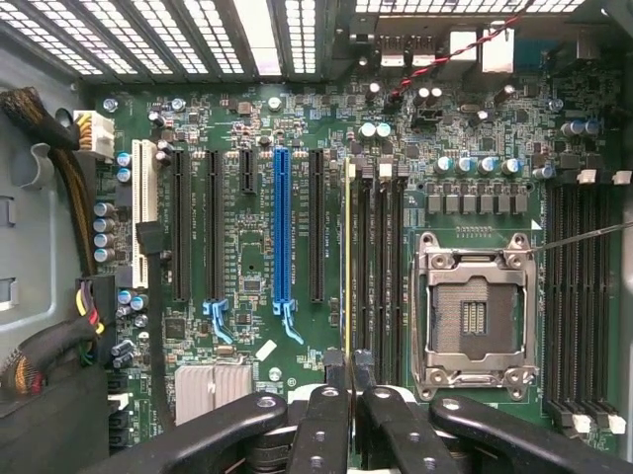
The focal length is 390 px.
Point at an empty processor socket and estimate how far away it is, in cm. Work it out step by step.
Position in the image: (474, 307)
Edges: (473, 249), (473, 386)
Apparent span = 386 - 249 = 137 px
Real span ≈ 8.4 cm
Distance from the camera = focal length × real span / apparent span = 390 × 8.4 / 137 = 23.9 cm
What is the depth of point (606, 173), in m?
0.220
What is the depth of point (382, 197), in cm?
23.5
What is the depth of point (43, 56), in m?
0.199
